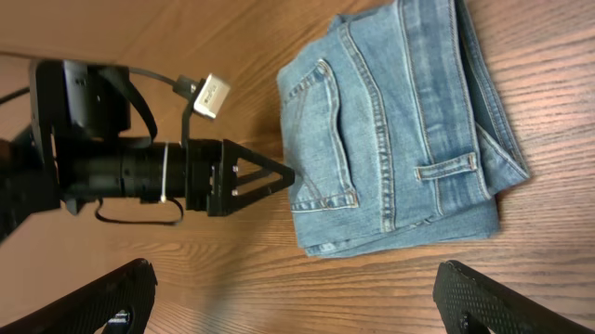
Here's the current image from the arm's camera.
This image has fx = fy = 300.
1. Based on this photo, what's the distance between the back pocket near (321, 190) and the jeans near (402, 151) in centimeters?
8.6
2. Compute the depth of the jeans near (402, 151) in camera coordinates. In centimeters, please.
25.6
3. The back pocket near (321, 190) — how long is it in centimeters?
14.4
